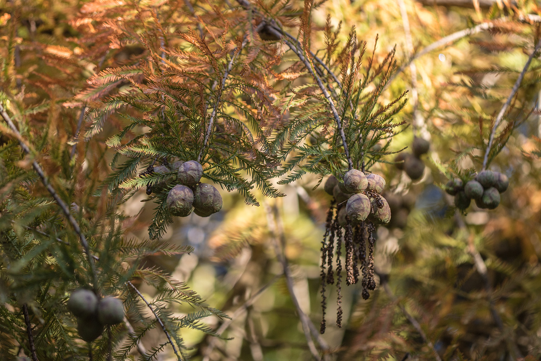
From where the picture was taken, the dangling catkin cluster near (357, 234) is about 0.464 metres away.
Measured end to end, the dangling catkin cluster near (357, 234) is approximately 0.145 metres.
